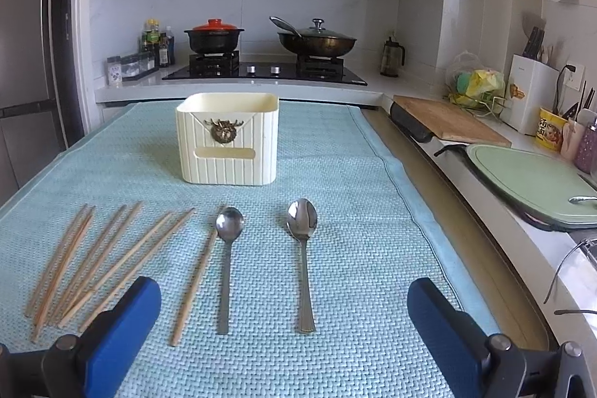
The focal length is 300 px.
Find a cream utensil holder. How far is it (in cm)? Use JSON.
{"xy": [226, 133], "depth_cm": 43.8}
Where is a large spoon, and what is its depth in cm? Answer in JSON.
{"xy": [302, 216], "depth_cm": 39.1}
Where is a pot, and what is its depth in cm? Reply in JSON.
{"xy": [316, 40], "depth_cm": 99.7}
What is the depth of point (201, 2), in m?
1.238
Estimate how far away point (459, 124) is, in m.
0.613
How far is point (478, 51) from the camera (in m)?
0.874
